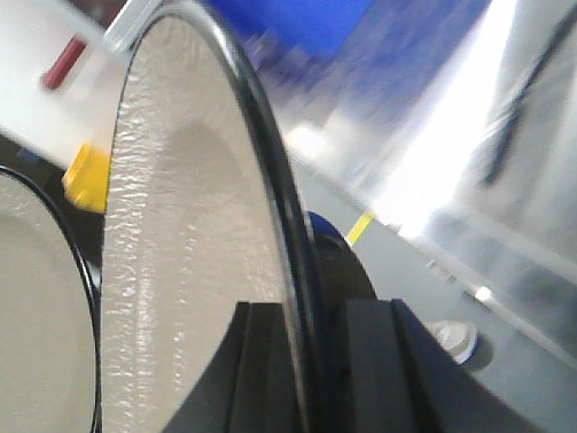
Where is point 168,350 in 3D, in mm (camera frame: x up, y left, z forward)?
(-53, 47, 230)

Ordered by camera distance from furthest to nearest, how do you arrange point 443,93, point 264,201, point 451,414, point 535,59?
point 443,93, point 535,59, point 264,201, point 451,414

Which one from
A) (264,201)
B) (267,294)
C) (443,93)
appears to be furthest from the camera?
(443,93)

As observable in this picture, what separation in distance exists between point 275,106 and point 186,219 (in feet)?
1.662

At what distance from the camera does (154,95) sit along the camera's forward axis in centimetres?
20.6

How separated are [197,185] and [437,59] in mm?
386

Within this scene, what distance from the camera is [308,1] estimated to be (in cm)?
66.6

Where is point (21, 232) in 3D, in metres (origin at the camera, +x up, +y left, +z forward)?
(-0.009, 0.159, 0.352)

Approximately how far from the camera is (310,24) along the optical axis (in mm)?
678

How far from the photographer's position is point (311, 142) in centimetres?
61.4

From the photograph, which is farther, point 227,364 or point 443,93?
point 443,93

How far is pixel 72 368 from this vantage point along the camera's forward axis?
1.093 feet

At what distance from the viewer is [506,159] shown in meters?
0.398

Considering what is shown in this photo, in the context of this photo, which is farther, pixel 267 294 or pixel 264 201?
pixel 267 294

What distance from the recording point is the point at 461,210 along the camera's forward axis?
1.314 feet

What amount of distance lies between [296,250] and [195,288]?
125 mm

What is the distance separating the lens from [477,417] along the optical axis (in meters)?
0.076

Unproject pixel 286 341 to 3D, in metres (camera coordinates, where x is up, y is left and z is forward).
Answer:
(-0.021, 0.000, 0.097)

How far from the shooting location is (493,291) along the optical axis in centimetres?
34.9

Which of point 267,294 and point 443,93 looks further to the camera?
point 443,93

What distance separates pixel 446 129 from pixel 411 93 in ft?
0.259

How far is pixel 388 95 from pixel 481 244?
0.747 feet

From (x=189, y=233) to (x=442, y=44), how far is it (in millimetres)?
403
